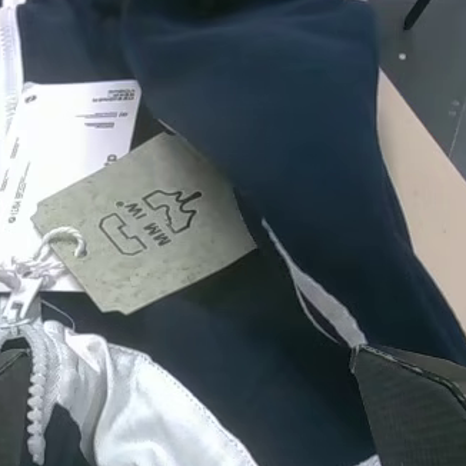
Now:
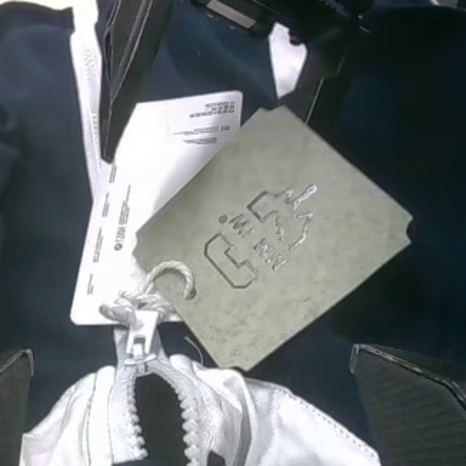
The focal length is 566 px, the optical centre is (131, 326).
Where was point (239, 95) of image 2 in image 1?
[139, 86]
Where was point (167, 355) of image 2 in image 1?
[43, 320]
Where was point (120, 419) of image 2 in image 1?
out of view
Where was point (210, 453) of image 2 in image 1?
[56, 405]
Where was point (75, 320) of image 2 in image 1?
out of view
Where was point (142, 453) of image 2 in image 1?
out of view
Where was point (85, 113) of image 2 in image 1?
out of view
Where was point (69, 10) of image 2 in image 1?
out of view
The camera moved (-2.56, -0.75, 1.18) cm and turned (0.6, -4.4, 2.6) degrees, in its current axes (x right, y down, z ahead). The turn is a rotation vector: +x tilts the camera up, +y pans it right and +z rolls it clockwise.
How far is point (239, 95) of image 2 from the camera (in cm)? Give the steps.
Match in image 1: (139, 86)
Lens distortion: small
Without the rotation = (139, 86) rotated by (-0.6, 4.4, -2.6) degrees = (172, 91)
Shift in x = 172 - 239 = -67 px
Pixels from centre = 172 - 131 = 41 px
Depth = (focal length * move right - pixels from centre * move ahead) / shift = (566 * (-2.56) - 41 * 1.18) / (-67) = (-1448.96 - 48.38) / (-67) = -1497.34 / (-67) = 22.3 cm
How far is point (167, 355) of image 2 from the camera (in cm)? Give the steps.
Match in image 1: (43, 320)
Lens distortion: small
Without the rotation = (43, 320) rotated by (-0.6, 4.4, -2.6) degrees = (87, 329)
Shift in x = 87 - 167 = -80 px
Pixels from centre = 87 - 131 = -44 px
Depth = (focal length * move right - pixels from centre * move ahead) / shift = (566 * (-2.56) - (-44) * 1.18) / (-80) = (-1448.96 - (-51.92)) / (-80) = -1397.04 / (-80) = 17.5 cm
